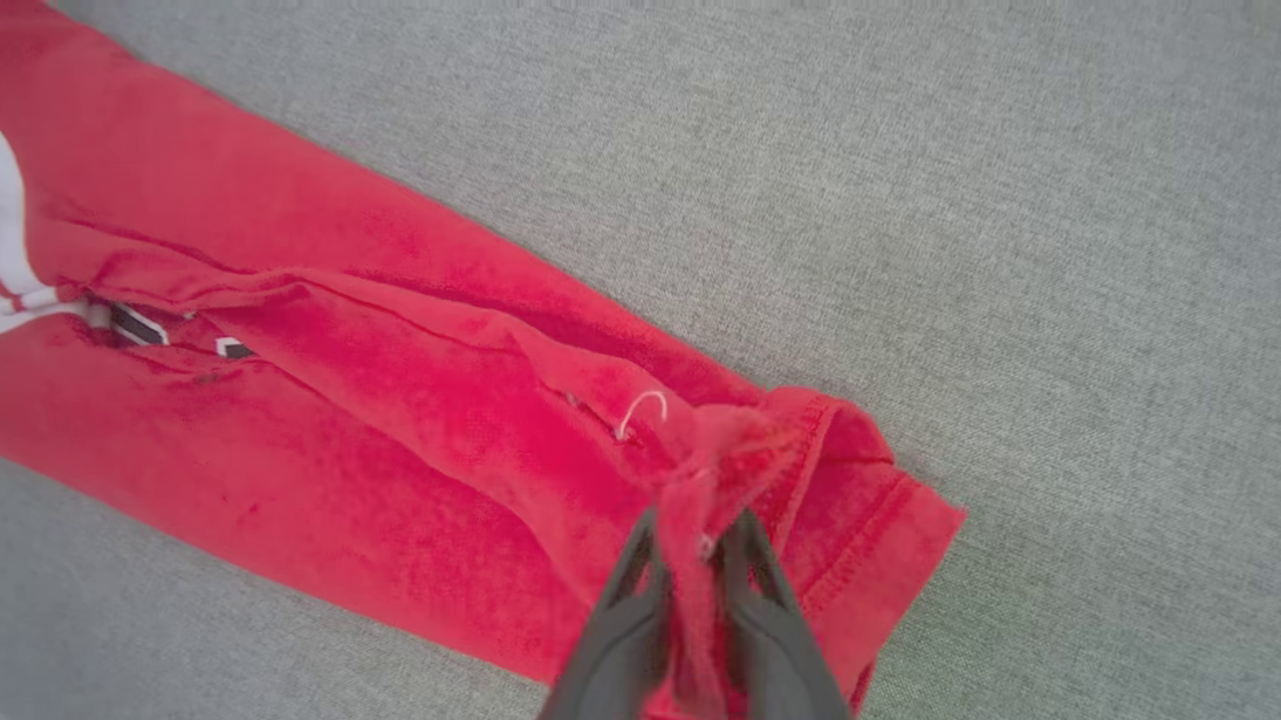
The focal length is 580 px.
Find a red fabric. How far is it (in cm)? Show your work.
Pixel: (391, 460)
Endpoints: (284, 582), (474, 222)
Span in the image = √((474 - 284)² + (582 - 222)²) = 407 px
Actual span ≈ 12.0 cm
Depth = focal length × actual span / span in the image = 580 × 12.0 / 407 = 17.1 cm
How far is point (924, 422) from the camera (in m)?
0.165
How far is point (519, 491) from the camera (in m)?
0.155
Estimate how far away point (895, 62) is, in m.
0.189
